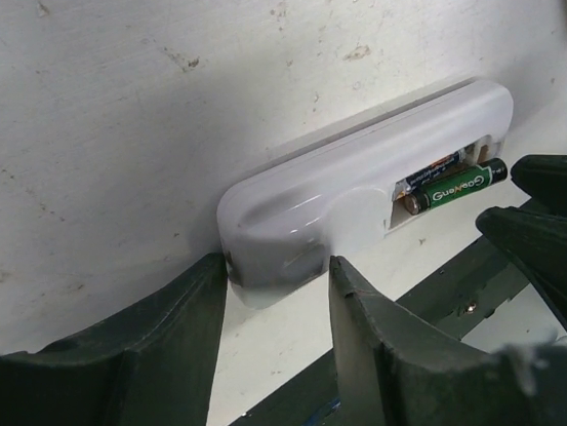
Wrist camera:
estimated depth of the white remote control at pixel (341, 191): 14.4cm
pixel (538, 105) camera range: 23.0cm
pixel (33, 163) range from camera: 10.1cm
depth to pixel (138, 277): 13.6cm
farthest of pixel (330, 149) and pixel (18, 301): pixel (330, 149)
